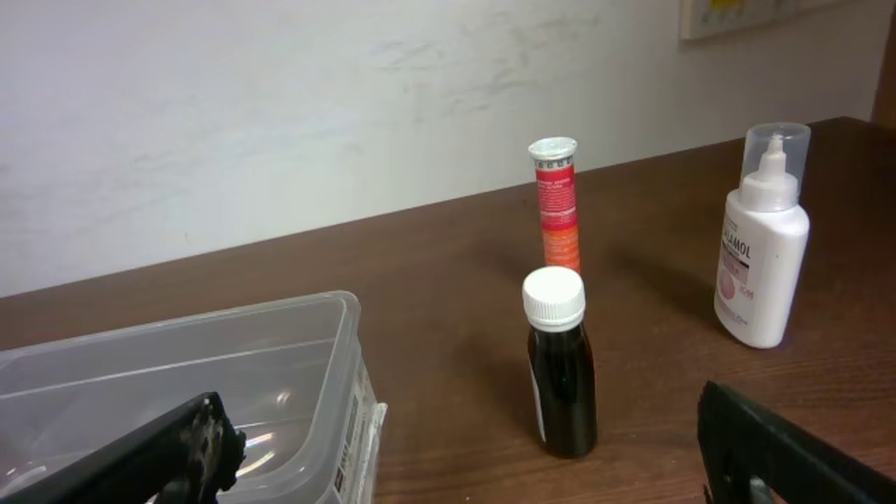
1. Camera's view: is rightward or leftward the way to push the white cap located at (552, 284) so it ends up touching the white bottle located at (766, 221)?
rightward
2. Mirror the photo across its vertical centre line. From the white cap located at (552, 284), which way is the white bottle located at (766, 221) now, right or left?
left
